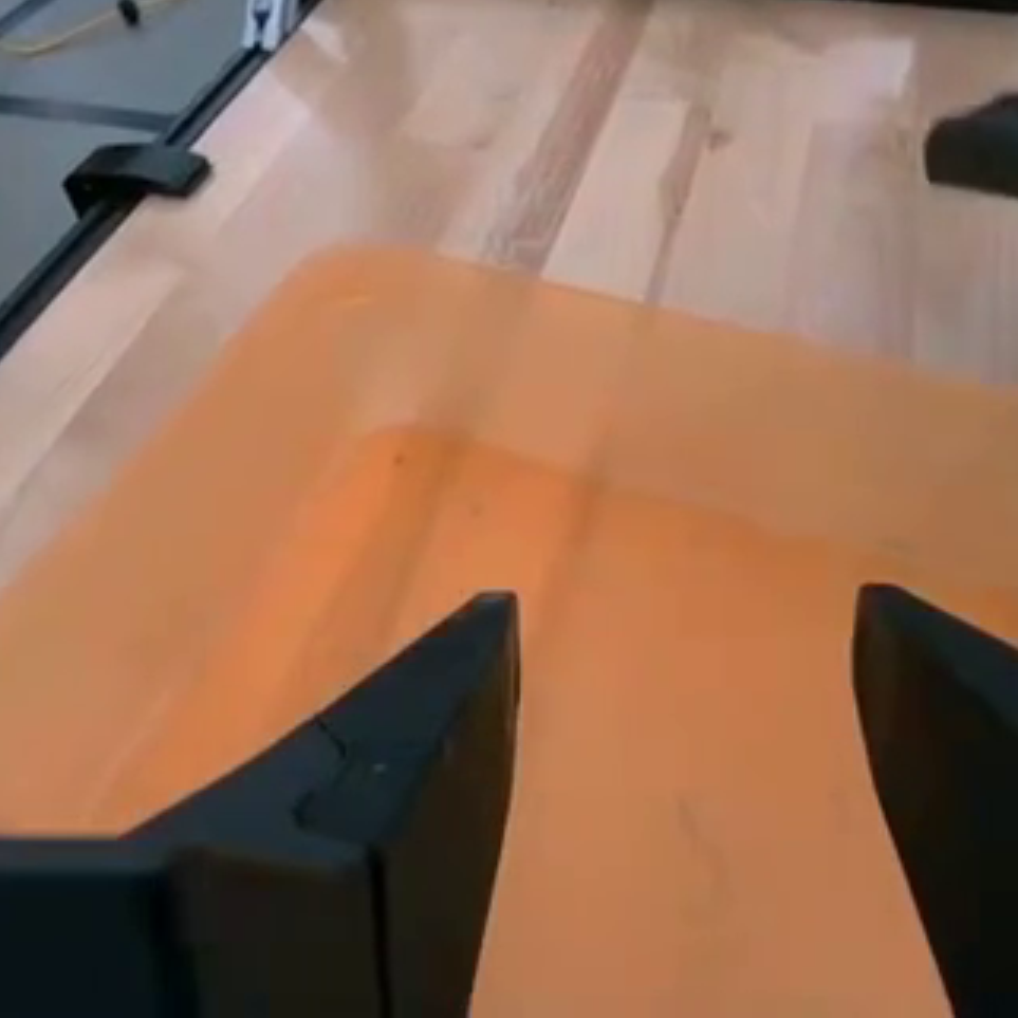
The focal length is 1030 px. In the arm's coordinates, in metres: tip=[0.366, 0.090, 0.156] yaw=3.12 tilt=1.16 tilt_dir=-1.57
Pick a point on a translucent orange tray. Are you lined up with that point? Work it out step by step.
Translucent orange tray: pixel (515, 556)
Where the gripper would land if lowered straight down: below the picture
Error right in the picture ≈ -0.038 m
Error up in the picture ≈ 0.134 m
Picture right, in the arm's axes = (cos(yaw), sin(yaw)) = (cos(3.12), sin(3.12)) = (-1.000, 0.022)
Picture up, in the arm's axes = (-sin(yaw), cos(yaw)) = (-0.022, -1.000)
Move = error right × picture right + error up × picture up = -0.038 × (-1.000, 0.022) + 0.134 × (-0.022, -1.000) = (0.035, -0.135) m
New position = tip + move = (0.366, 0.090) + (0.035, -0.135) = (0.401, -0.045) m
Length of the move = √(0.035² + (-0.135)²) = 0.139 m
Lined up (within 0.02 m)? 0.139 ≥ 0.02, so no
